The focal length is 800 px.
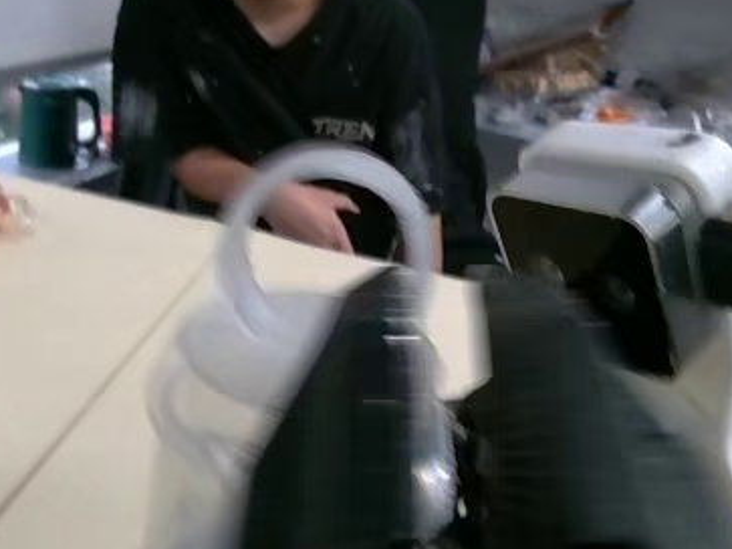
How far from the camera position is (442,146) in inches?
40.80

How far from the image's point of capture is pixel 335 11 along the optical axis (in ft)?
3.089

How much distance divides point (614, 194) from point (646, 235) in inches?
0.42

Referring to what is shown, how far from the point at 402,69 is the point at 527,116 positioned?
0.601 metres

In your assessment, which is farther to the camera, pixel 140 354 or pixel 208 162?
pixel 208 162

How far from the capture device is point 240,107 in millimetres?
962

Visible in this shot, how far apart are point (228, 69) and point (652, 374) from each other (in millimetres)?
857

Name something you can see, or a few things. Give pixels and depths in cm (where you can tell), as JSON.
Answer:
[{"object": "white plunger ring", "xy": [317, 202]}, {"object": "black shirt", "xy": [273, 71], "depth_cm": 94.9}]

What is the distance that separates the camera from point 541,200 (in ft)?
0.516

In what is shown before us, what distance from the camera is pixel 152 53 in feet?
3.135

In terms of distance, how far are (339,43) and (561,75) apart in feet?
2.308

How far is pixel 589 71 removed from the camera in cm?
151.3

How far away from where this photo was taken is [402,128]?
0.991m

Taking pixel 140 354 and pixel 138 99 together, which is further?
pixel 138 99

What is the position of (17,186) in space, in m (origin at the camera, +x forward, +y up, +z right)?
(0.665, 0.074, -0.295)

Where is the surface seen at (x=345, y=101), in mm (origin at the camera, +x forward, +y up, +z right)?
(969, 212, -26)

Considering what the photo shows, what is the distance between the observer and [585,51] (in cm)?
151.3
